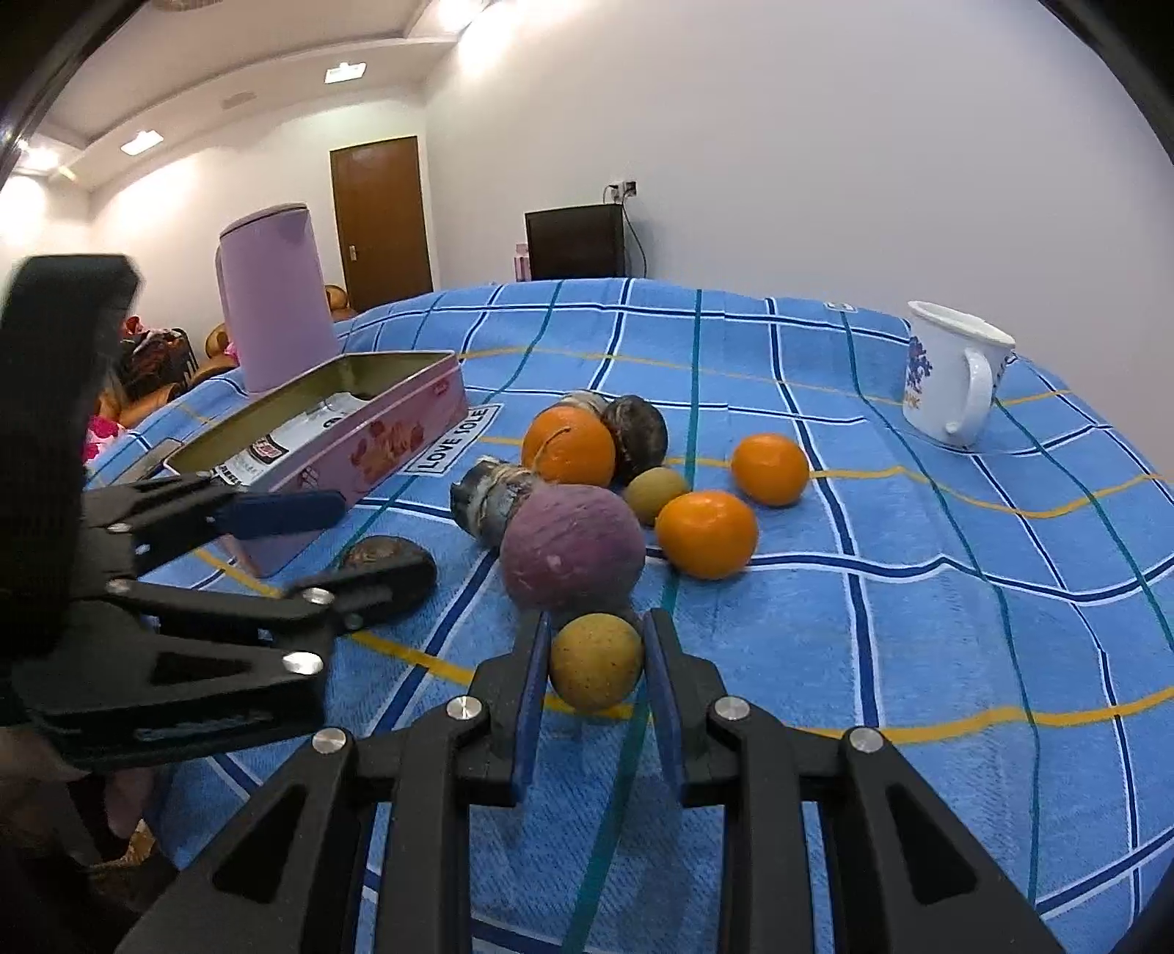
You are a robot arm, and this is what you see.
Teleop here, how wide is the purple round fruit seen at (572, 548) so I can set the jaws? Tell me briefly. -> 46 mm or so.
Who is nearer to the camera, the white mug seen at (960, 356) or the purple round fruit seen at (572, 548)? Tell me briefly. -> The purple round fruit is closer.
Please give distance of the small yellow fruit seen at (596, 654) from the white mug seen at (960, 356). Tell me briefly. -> Looks like 319 mm.
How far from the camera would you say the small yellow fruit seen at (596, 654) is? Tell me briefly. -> Looks like 106 mm.
